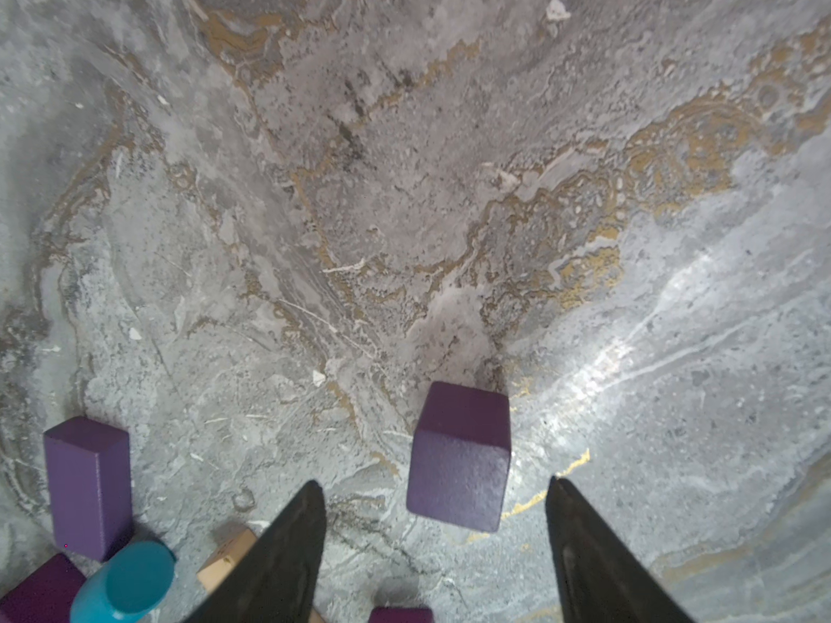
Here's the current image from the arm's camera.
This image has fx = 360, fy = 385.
the purple cube real width ... 0.03 meters
the purple cube depth ... 0.11 meters
